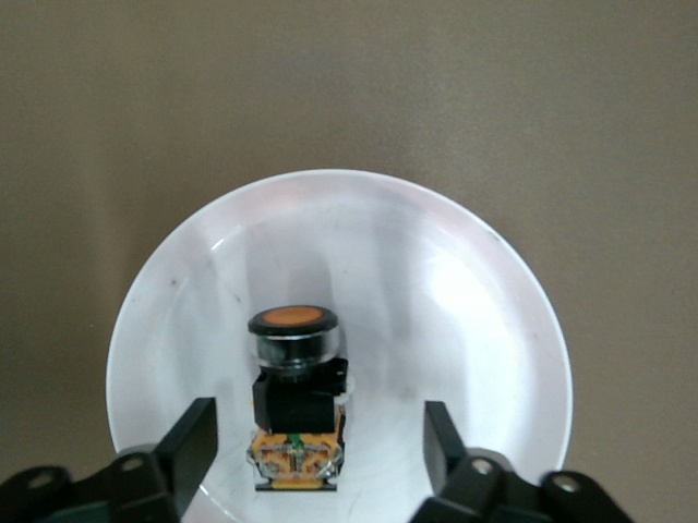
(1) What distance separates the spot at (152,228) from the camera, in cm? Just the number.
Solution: 18.2
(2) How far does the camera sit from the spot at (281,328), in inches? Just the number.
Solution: 6.0
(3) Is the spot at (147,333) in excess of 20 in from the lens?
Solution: Nope
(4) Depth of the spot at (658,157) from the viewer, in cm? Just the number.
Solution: 16.8
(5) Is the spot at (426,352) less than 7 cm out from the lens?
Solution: Nope
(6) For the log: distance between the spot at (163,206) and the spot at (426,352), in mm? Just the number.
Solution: 128
